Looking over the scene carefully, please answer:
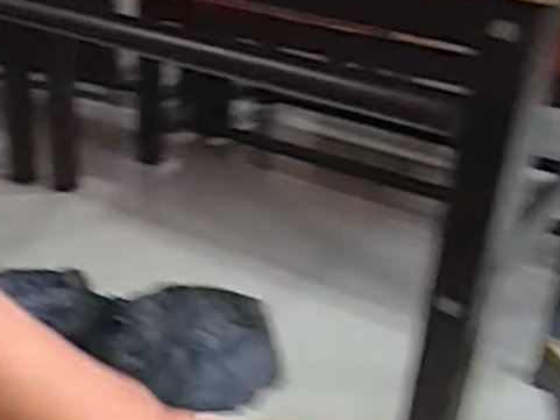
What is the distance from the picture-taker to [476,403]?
55.67 inches

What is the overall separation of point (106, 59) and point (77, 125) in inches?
8.20

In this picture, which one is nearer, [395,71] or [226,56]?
[395,71]

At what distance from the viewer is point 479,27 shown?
706 millimetres

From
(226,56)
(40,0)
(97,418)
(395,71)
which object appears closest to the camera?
(97,418)

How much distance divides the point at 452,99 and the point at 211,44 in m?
0.254

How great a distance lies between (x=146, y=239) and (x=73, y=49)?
0.953 metres

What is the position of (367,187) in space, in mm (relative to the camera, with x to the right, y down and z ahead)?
(197, -50, 2028)

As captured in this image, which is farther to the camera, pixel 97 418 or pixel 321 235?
pixel 321 235

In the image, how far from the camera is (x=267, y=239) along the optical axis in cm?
185.0

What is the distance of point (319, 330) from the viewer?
5.125 ft

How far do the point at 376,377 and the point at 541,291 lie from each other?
1.242 feet

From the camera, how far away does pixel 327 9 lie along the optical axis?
775 mm

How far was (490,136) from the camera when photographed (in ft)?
2.498

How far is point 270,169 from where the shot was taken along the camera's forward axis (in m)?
2.149

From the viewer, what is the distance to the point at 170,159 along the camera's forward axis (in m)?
2.242

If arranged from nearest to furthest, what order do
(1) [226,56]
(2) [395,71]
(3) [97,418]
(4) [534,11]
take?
1. (3) [97,418]
2. (4) [534,11]
3. (2) [395,71]
4. (1) [226,56]

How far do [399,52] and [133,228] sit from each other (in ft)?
3.896

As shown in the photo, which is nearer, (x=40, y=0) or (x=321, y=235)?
(x=40, y=0)

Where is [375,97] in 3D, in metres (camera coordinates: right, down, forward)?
(0.086, -0.103, 0.814)

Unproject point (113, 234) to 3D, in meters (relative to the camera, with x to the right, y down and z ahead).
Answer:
(-0.355, 0.052, 1.827)

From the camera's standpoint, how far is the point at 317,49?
0.805m

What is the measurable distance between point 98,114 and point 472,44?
75.26 inches
